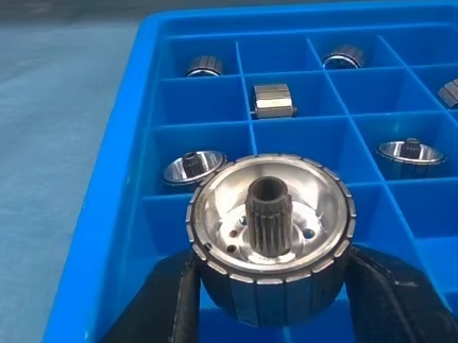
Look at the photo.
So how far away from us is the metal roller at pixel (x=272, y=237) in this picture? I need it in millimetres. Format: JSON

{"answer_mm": 92}

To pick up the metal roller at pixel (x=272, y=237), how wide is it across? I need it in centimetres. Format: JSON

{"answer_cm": 4}

